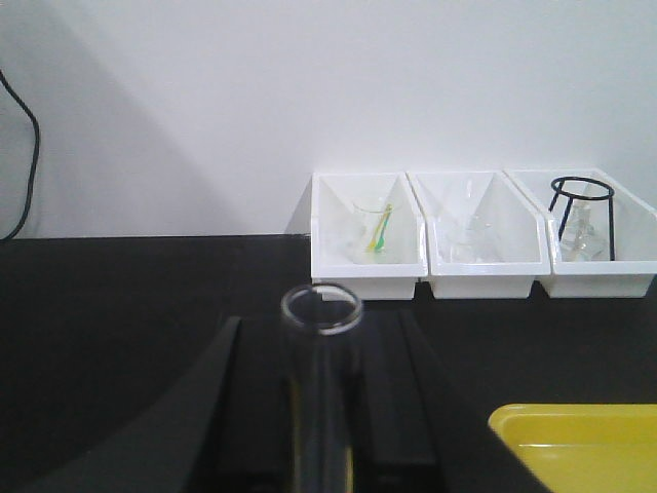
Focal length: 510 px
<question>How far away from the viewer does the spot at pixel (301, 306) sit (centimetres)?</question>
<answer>Maybe 10.3 centimetres.</answer>
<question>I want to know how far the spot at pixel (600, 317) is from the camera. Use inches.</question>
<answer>Maybe 26.4 inches.</answer>
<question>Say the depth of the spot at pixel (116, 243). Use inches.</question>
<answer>Somewhere near 35.0 inches.</answer>
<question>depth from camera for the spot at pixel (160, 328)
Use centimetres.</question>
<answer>Somewhere near 67.4 centimetres.</answer>
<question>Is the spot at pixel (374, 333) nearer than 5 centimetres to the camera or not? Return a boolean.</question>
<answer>false</answer>
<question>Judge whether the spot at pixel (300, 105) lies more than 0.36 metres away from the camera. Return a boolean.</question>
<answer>true</answer>
